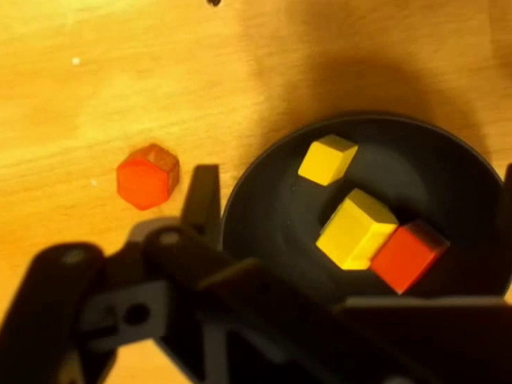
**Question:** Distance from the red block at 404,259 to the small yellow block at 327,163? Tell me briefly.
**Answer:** Roughly 7.7 cm.

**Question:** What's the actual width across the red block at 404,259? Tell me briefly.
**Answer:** Approximately 3.0 cm.

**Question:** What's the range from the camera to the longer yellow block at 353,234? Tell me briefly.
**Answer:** The depth is 31.8 cm.

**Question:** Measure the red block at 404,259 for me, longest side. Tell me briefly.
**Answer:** About 4.6 cm.

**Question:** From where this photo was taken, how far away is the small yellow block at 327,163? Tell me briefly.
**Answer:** I'd estimate 31.3 cm.

